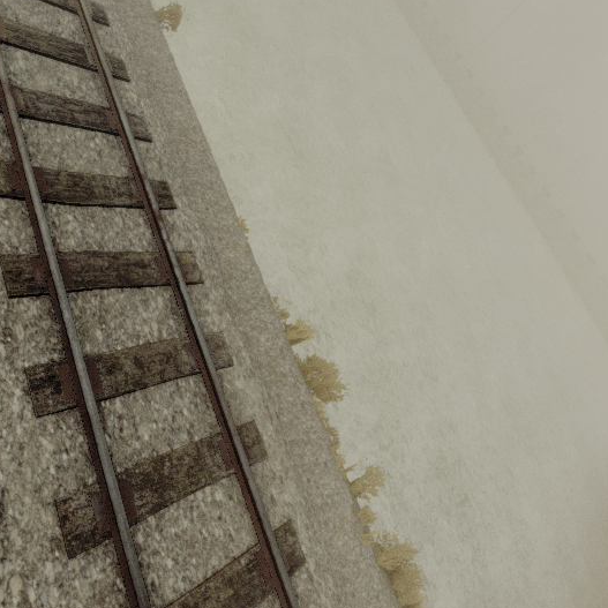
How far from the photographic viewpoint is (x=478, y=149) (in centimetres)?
2801

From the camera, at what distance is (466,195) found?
69.2ft

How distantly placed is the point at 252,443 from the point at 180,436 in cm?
101

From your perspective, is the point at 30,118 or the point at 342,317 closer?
the point at 30,118

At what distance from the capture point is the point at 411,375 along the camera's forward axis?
10068 millimetres

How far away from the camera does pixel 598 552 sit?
1145cm

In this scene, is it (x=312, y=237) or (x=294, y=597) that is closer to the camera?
(x=294, y=597)

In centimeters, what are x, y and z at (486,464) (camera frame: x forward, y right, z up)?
(1015, 497, -441)

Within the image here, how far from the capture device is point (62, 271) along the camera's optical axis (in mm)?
4487

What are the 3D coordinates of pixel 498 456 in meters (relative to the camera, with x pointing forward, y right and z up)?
(10.71, 5.60, -4.41)

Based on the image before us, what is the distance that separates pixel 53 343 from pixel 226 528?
3.02 m

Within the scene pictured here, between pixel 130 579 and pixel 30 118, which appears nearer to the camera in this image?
pixel 130 579

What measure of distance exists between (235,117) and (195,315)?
7.97 metres

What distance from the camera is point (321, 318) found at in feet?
29.3

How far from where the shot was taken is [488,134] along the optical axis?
29.2 m

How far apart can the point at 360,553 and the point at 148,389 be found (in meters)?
4.08

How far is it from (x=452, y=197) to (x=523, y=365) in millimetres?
9102

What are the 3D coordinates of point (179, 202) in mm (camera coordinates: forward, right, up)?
(6283, -2135, 1716)

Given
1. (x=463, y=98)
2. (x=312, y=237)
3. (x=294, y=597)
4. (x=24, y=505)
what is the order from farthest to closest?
(x=463, y=98)
(x=312, y=237)
(x=294, y=597)
(x=24, y=505)

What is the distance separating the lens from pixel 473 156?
26320 mm

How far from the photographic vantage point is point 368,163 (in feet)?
49.7

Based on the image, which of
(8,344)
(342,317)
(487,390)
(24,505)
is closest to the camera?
(24,505)
